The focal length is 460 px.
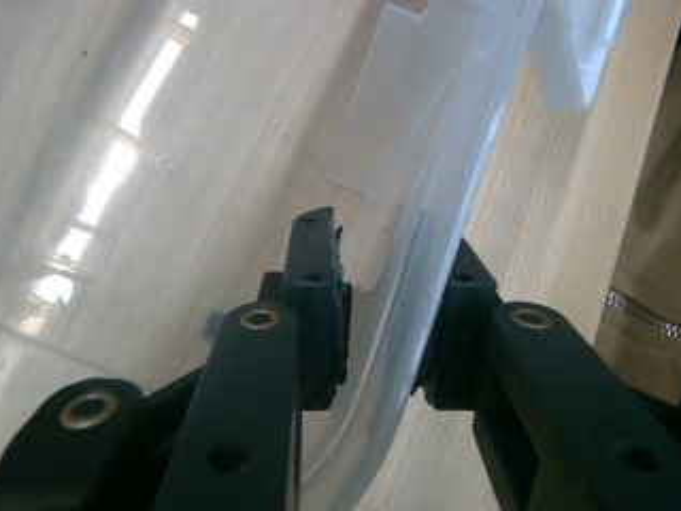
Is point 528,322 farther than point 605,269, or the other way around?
point 605,269

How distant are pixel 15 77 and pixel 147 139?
0.05 metres

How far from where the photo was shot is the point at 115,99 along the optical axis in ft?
0.54

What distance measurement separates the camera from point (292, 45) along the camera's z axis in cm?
17.8

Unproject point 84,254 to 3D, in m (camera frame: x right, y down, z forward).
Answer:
(-0.087, 0.000, 0.156)

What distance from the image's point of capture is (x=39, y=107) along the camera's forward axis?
0.529 ft

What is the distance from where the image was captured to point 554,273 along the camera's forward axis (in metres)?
0.18

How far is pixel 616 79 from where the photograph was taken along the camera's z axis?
0.20 metres

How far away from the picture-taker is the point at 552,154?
0.609 ft

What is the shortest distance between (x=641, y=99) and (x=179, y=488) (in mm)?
225

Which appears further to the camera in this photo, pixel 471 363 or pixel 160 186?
pixel 160 186

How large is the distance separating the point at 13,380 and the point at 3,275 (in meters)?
0.03

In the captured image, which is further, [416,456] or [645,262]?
[645,262]

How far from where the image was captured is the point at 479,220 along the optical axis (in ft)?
0.58

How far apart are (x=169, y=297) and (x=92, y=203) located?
0.139 feet

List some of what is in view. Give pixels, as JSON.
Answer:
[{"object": "curved base wall", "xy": [437, 192]}]

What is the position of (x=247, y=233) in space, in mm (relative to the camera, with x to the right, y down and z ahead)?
(-33, -8, 164)

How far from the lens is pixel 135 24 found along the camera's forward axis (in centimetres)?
17.1
